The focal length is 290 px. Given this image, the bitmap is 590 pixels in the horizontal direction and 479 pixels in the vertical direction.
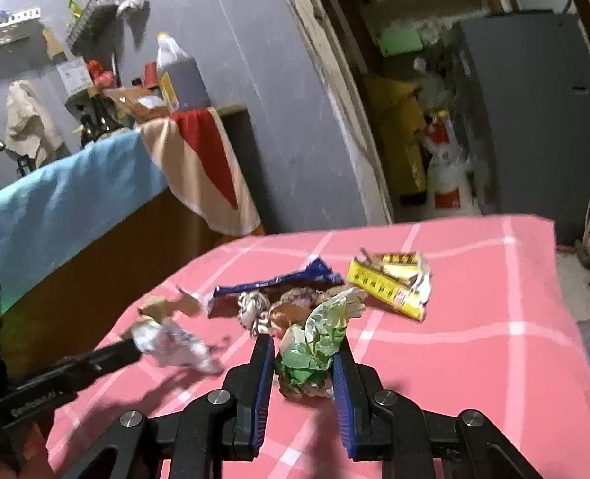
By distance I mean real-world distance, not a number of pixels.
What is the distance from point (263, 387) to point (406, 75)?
1.740 metres

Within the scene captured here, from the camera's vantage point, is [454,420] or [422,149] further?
[422,149]

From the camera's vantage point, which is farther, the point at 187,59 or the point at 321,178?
the point at 321,178

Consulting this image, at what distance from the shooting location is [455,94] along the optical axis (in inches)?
43.69

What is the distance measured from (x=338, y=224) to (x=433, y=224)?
0.426m

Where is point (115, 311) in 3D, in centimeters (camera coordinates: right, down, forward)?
(-26.3, 9.8, 35.6)

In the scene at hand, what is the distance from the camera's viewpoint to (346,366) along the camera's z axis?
92mm

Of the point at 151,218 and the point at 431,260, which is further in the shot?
the point at 151,218

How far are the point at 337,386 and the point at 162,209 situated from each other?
0.439 meters

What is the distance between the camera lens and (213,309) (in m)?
0.297

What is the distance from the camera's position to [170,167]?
46.2cm

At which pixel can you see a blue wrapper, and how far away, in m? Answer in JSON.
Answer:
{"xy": [281, 282], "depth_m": 0.259}

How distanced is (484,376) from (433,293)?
9.2 cm

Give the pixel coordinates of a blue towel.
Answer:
(40, 216)

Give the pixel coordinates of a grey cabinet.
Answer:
(532, 107)

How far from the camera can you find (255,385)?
0.264 ft

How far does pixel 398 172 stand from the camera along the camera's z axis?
1.483 metres

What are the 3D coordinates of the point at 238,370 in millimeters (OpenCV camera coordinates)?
(-19, 44, 91)

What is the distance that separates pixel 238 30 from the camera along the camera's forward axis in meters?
0.561

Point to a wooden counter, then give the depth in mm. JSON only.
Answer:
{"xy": [78, 282], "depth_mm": 311}

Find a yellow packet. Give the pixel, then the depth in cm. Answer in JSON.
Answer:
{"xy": [390, 282], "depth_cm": 20.5}

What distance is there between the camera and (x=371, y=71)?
58.65 inches
